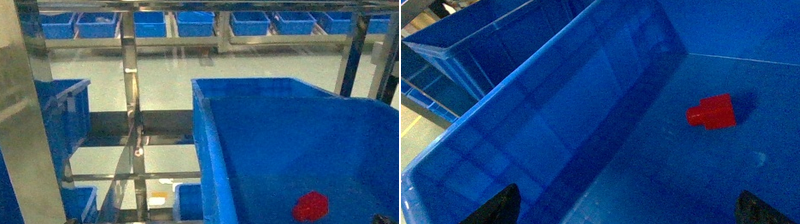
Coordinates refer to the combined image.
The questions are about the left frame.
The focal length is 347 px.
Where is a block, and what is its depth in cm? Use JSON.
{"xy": [311, 206], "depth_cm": 55.9}
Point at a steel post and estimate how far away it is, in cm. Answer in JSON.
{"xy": [1, 101], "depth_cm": 24.2}
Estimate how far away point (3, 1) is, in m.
0.208
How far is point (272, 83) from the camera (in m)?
1.073
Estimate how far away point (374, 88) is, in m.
1.041
